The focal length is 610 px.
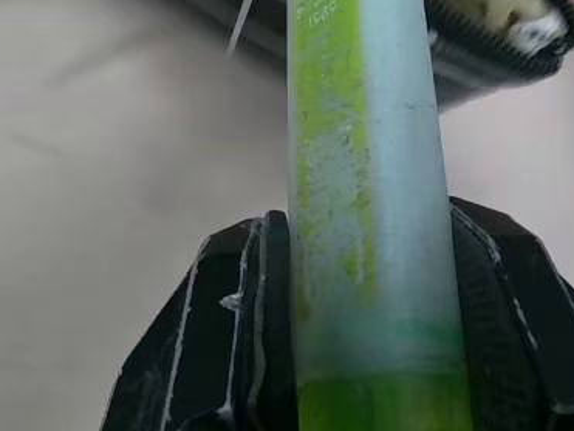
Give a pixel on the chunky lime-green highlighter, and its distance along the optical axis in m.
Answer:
[362, 132], 0.086 m

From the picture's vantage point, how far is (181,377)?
0.203ft

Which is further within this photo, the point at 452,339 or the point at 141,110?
the point at 141,110

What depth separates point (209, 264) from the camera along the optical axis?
0.255 ft

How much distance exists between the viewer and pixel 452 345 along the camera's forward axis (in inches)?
2.89

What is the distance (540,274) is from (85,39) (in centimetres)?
18.9

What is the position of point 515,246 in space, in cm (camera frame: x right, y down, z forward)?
(2.8, 0.4, 7.5)

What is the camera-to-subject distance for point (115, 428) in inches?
2.37

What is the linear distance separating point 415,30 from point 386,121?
0.022m

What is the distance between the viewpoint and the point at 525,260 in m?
0.072

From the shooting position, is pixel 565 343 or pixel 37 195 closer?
pixel 565 343

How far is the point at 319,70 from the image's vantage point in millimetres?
99

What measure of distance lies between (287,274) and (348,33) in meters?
0.041

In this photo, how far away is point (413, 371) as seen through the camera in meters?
0.071

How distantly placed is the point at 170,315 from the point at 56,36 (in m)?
0.170

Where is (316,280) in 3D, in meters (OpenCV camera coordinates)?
(0.004, 0.008, 0.080)

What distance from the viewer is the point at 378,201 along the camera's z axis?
8.0 centimetres

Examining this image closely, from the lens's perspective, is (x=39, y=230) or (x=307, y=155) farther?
(x=39, y=230)
